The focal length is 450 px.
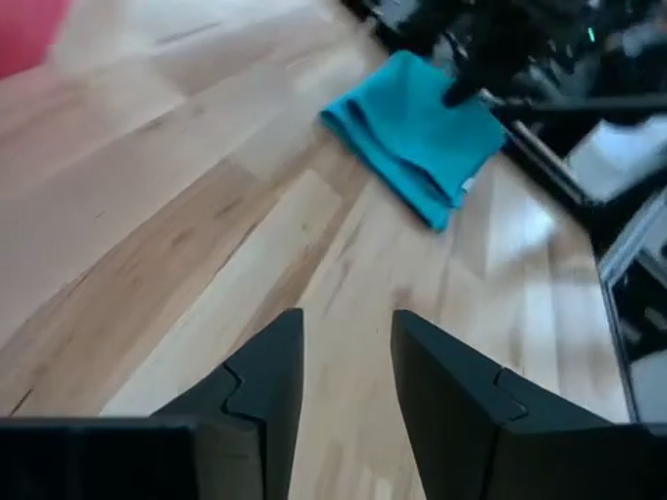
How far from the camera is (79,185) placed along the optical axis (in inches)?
8.21

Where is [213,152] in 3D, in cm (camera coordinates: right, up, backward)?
(-7.6, 6.1, -27.9)

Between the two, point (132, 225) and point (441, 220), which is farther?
point (441, 220)

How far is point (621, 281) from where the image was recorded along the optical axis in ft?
2.207

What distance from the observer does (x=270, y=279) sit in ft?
0.815

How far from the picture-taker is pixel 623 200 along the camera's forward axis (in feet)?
2.052

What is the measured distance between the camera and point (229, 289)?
22.8 cm

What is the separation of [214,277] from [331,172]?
0.152 m

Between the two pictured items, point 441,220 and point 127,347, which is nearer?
point 127,347

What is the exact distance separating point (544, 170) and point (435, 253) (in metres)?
0.353

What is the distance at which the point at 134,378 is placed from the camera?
17.5cm

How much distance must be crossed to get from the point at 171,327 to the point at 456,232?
0.289m

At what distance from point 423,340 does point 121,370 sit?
13.8cm

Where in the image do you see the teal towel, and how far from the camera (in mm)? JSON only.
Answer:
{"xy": [416, 132], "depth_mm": 430}

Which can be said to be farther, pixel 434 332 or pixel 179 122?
pixel 179 122

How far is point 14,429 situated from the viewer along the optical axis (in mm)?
33

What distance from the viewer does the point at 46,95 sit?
226 mm

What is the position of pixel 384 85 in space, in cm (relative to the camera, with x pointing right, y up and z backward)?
(4.7, 15.5, -42.6)
